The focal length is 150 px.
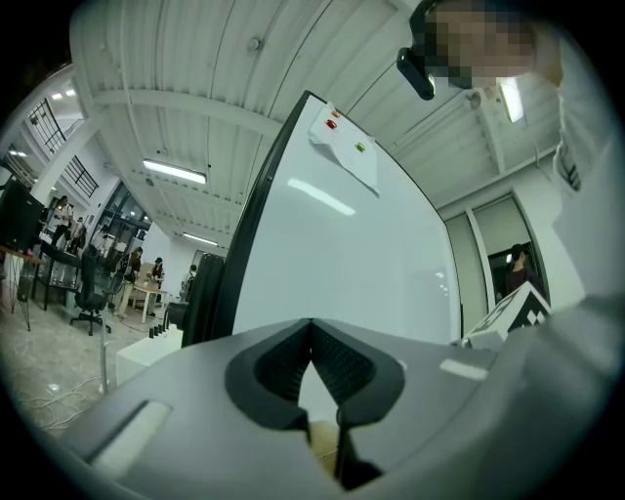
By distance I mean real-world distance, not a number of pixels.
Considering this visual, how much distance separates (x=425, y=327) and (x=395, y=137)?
67.57 inches

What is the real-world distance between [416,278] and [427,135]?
67.96 inches

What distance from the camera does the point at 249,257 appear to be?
12.4cm

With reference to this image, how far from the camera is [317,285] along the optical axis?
0.517 feet

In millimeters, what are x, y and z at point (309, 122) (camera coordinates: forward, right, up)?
(245, -7, 256)

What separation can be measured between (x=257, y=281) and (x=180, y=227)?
5186mm

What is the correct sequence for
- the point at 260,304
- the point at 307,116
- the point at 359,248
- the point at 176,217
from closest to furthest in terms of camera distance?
1. the point at 260,304
2. the point at 359,248
3. the point at 307,116
4. the point at 176,217

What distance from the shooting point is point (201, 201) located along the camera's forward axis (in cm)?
238.0

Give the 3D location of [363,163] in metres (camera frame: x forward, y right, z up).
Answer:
(0.302, 0.118, 0.196)

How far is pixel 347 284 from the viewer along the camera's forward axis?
0.592 ft

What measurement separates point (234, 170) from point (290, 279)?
227.4cm

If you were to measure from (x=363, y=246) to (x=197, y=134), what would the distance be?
2243mm

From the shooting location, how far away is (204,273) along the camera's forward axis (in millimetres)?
94

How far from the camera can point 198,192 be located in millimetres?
2220

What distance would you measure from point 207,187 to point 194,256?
290.6cm

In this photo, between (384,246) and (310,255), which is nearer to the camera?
(310,255)

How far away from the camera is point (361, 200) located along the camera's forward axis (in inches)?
9.88

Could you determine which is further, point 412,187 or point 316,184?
point 412,187

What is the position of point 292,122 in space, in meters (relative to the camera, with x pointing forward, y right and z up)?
(0.213, -0.035, 0.223)

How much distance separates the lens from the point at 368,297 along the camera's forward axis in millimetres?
195

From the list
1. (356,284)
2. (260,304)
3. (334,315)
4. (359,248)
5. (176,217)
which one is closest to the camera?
(260,304)

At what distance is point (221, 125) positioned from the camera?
118.0cm
